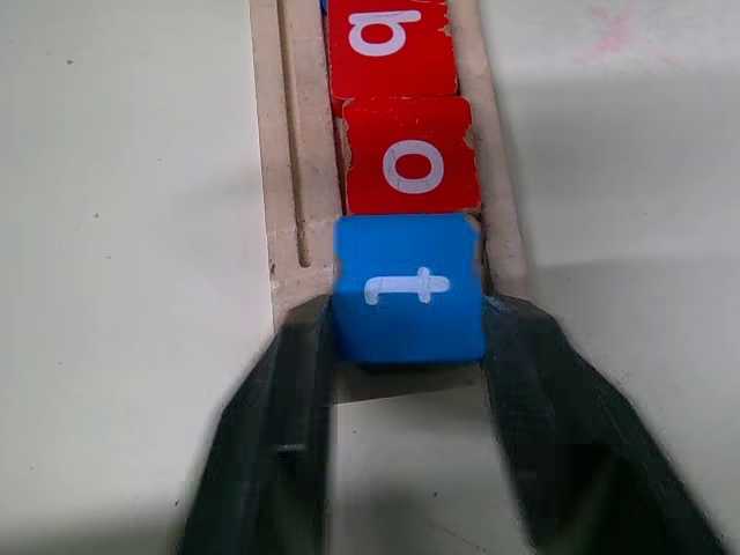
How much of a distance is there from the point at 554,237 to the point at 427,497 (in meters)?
0.071

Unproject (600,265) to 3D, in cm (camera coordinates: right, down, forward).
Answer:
(6.1, -0.3, 11.6)

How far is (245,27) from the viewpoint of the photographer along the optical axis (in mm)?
131

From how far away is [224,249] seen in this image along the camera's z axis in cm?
11.8

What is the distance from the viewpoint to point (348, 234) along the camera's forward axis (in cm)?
9.5

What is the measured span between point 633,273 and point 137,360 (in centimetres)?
12.8

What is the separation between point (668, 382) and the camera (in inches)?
4.37

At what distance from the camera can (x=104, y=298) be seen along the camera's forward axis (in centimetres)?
11.6

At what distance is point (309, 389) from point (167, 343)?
0.204 feet

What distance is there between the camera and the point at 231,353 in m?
0.112

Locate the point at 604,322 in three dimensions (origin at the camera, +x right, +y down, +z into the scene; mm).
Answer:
(60, 11, 113)

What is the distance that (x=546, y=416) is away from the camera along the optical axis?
0.207ft

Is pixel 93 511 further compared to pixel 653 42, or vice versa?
pixel 653 42

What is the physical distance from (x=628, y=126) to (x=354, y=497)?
0.397 feet

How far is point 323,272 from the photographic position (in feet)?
0.359

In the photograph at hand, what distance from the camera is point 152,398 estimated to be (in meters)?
0.111

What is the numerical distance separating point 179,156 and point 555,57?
109 mm

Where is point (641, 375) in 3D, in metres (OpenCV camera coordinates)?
(0.068, 0.024, 0.111)

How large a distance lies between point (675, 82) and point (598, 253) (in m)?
0.059
